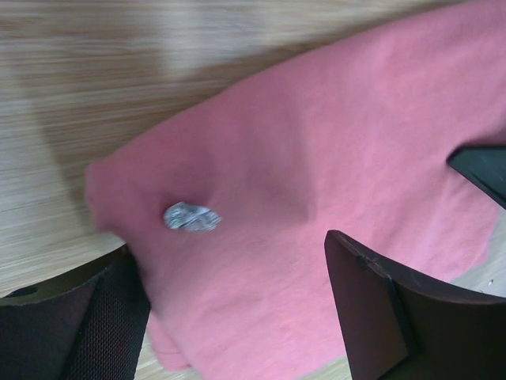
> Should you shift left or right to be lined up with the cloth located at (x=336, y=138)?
right
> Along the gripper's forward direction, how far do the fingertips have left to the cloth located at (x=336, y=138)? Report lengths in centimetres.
3.1
